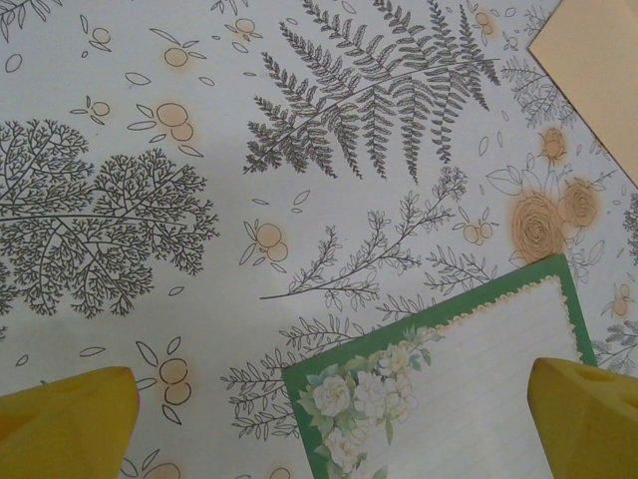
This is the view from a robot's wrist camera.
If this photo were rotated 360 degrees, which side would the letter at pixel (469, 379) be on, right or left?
right

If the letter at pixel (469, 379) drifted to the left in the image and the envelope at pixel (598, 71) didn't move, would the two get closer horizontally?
no

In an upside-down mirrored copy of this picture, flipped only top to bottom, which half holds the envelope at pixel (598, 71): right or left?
right

